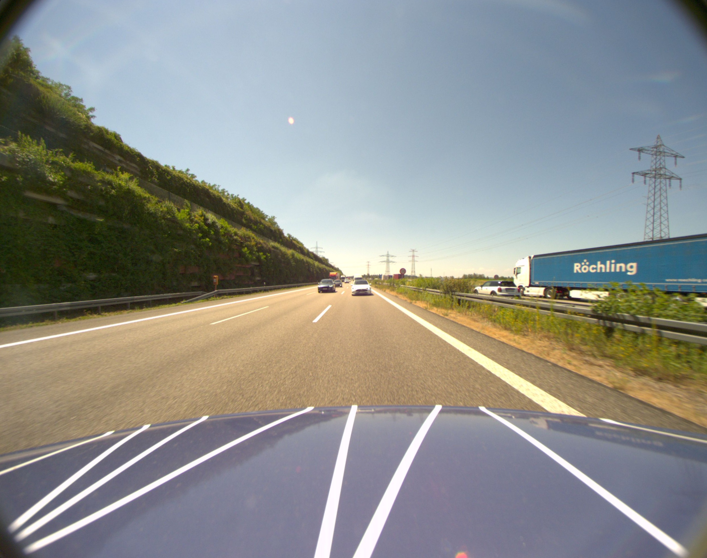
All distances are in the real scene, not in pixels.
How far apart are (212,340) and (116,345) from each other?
2547 millimetres

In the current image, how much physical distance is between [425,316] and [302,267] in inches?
2624

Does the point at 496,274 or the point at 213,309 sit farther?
the point at 496,274

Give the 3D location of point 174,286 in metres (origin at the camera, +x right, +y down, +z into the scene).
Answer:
(-15.45, 0.41, 21.29)

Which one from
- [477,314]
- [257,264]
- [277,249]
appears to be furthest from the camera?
[277,249]

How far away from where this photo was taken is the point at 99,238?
15286 mm

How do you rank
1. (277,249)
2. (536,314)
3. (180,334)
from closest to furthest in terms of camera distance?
(536,314)
(180,334)
(277,249)

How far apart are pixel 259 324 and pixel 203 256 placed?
821 inches

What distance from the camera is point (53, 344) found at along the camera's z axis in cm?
707

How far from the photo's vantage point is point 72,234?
14.3 metres

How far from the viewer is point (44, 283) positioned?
12529mm

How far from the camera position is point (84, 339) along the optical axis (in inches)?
300

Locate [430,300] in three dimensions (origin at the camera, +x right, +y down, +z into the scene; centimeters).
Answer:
(435, 106, 1434)

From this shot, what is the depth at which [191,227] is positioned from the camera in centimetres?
2506

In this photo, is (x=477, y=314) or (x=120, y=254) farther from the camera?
(x=120, y=254)

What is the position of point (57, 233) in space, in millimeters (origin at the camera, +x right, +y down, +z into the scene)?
(-16185, -2627, 13537)

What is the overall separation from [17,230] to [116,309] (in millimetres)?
5805

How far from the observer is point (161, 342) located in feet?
23.0

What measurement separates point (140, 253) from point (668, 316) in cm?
2522

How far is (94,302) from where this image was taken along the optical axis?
48.2 feet

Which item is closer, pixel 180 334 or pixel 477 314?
pixel 180 334

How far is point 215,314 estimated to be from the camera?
41.5ft

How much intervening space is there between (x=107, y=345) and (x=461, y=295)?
42.4 feet
